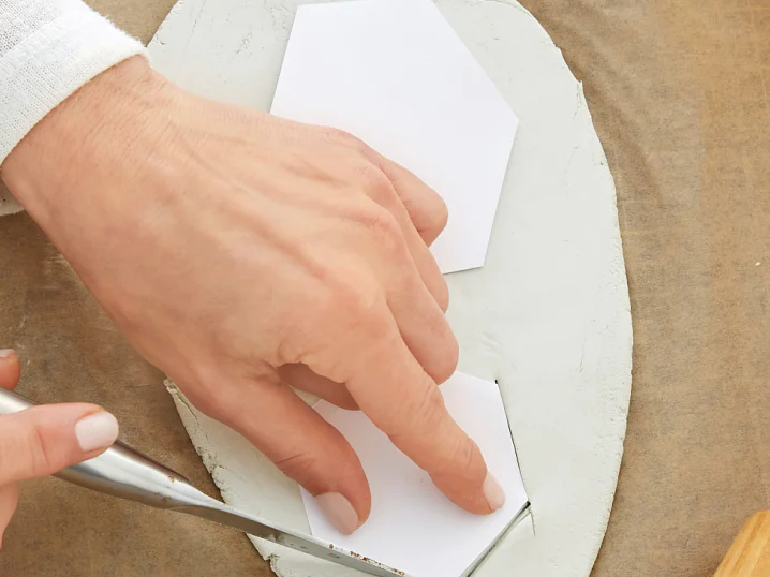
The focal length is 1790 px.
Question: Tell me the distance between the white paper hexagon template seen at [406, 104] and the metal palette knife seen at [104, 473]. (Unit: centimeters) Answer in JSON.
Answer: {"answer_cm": 16.6}

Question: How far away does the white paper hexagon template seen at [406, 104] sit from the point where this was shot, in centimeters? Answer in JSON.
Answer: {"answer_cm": 59.2}

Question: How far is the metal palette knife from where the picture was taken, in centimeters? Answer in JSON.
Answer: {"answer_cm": 51.4}

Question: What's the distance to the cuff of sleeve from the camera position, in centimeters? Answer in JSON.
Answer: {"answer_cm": 53.3}

